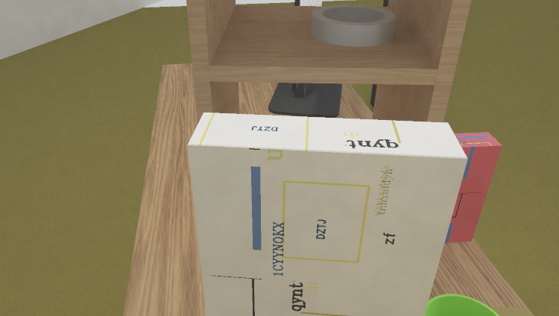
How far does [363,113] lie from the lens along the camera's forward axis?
1.056 meters

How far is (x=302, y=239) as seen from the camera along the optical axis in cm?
35.7

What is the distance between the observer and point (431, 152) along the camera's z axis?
1.025 feet

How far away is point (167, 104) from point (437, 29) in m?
0.768

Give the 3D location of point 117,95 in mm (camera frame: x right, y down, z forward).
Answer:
(-1004, -390, 2710)

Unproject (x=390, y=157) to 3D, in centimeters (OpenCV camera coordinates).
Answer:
(7.8, 0.0, 31.1)

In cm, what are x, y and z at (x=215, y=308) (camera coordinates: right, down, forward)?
(-6.0, 13.9, 40.9)

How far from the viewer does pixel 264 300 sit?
39.9cm

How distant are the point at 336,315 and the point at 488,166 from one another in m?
0.339

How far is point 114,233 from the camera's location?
5.381 feet

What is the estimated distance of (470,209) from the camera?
649 millimetres

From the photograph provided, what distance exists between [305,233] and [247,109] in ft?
2.428

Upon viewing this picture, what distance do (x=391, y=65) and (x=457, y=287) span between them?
13.10 inches

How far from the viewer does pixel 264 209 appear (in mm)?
344

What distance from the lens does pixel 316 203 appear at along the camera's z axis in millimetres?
337

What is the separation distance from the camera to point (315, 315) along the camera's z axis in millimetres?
404

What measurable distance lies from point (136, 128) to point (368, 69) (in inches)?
81.78

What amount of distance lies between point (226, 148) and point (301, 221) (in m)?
0.085
